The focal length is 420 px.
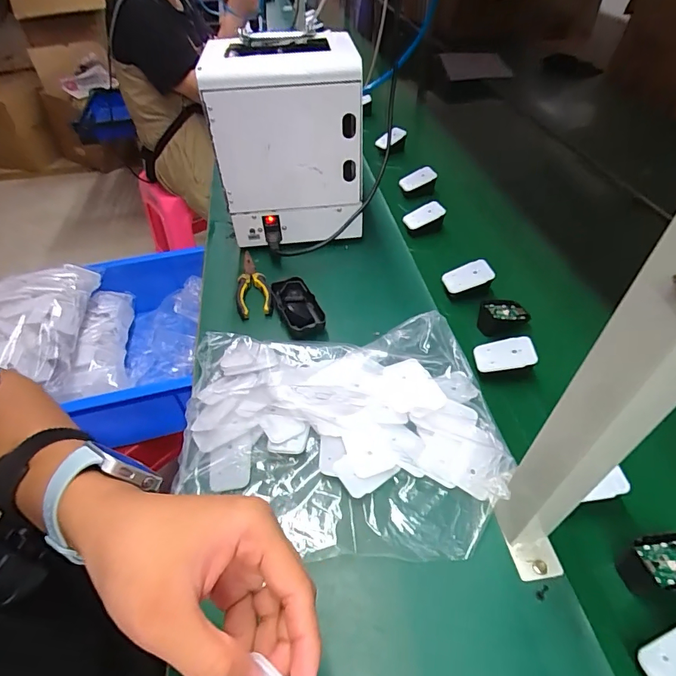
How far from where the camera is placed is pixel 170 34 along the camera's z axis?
107.5cm

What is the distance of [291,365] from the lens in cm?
52.5

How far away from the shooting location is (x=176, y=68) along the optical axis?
1123mm

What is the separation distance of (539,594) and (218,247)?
2.241 feet

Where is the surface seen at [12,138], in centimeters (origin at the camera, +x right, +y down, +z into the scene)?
(-142.0, -87.4, 185.0)

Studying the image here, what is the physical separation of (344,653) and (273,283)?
0.45m

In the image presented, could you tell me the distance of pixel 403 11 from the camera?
2006 millimetres

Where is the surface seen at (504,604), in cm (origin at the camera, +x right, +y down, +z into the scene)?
(14.3, 22.8, 36.3)

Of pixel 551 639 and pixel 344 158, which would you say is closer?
pixel 551 639

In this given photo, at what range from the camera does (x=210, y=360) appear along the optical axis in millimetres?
543

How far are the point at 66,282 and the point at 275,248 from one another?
0.44 meters

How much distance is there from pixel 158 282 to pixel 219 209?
275 millimetres

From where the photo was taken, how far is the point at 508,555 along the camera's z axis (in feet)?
1.28

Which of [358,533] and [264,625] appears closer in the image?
[264,625]

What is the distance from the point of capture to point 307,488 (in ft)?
1.45

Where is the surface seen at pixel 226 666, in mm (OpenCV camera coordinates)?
(-48, 142, 183)

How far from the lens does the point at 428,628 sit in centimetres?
35.1

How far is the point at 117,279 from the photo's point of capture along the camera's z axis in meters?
0.96

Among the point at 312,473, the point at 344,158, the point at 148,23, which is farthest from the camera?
the point at 148,23

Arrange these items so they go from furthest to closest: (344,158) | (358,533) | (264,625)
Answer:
(344,158) > (358,533) > (264,625)

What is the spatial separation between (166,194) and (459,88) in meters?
1.22

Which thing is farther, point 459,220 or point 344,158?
point 459,220

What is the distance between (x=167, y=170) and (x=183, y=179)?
5.4cm
